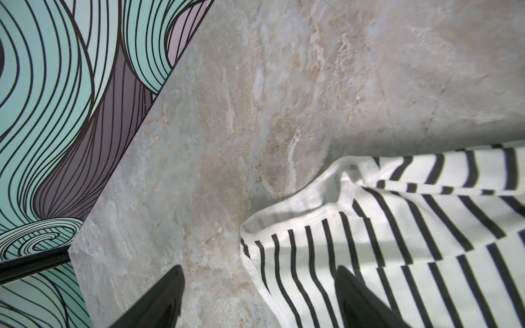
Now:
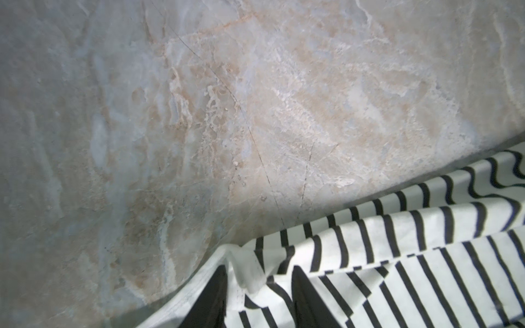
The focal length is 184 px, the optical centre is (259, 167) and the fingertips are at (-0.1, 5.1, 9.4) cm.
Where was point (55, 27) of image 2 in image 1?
[242, 11]
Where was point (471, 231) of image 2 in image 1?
out of view
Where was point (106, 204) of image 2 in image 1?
[257, 126]
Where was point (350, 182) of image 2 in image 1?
[497, 118]
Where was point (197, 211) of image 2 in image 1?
[318, 136]
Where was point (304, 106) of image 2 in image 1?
[444, 39]
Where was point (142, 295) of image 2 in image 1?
[271, 191]
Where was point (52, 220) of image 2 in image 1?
[227, 134]
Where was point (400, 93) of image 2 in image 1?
out of view
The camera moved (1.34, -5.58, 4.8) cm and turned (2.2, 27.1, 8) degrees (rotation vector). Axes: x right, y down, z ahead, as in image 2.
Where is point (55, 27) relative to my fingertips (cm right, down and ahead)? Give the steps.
In image 1: (242, 11)
Lens distortion: small
Corrected for the turn = (242, 11) rotated by (-2.2, -27.1, -8) degrees = (118, 3)
Disparity in x = 118 - 55 = 63 px
Pixels from centre = 118 - 259 = -141 px
Depth = (focal length * move right - pixels from centre * move ahead) / disparity = (184 * 1.34 - (-141) * 4.8) / 63 = (246.56 - (-676.8)) / 63 = 923.36 / 63 = 14.7 cm
Right of the camera ≈ -16.2 cm
Down from the camera ≈ -10.5 cm
Offset = (right, down, depth) - fingertips = (-16.2, -10.5, 14.7) - (-0.1, 5.1, 9.4) = (-16.1, -15.6, 5.3) cm
Between the fingers? no
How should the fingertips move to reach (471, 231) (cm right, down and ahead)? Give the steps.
In image 1: out of view, so can't triangulate
Depth ≈ 12.2 cm
Right of the camera ≈ 14.1 cm
Down from the camera ≈ 3.9 cm
Offset = (right, down, depth) - fingertips = (14.1, 3.9, 12.2) - (-0.1, 5.1, 9.4) = (14.2, -1.2, 2.8) cm
Between the fingers? no
